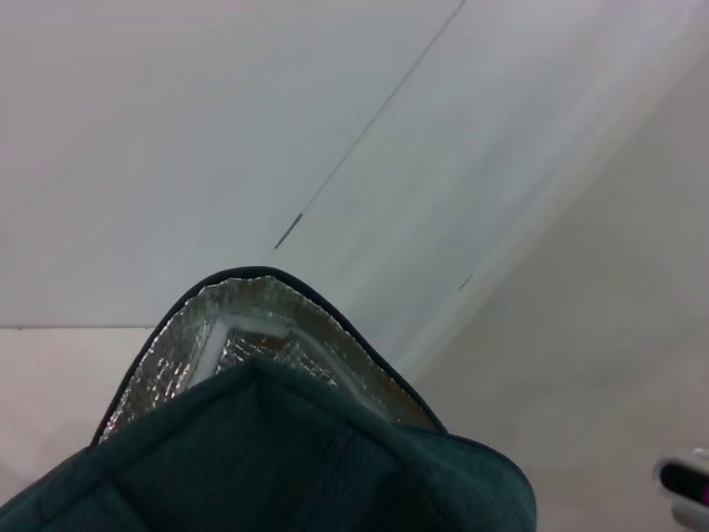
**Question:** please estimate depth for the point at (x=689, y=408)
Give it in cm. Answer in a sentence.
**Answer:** The point at (x=689, y=408) sits 148.7 cm from the camera.

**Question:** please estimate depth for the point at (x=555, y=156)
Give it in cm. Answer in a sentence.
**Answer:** The point at (x=555, y=156) sits 117.0 cm from the camera.

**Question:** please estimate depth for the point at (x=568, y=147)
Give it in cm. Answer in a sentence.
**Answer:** The point at (x=568, y=147) sits 119.3 cm from the camera.

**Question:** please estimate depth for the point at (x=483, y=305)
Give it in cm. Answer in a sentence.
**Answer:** The point at (x=483, y=305) sits 164.2 cm from the camera.

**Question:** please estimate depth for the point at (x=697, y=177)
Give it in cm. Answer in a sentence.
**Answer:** The point at (x=697, y=177) sits 151.5 cm from the camera.

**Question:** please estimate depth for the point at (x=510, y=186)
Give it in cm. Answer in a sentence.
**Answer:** The point at (x=510, y=186) sits 108.5 cm from the camera.

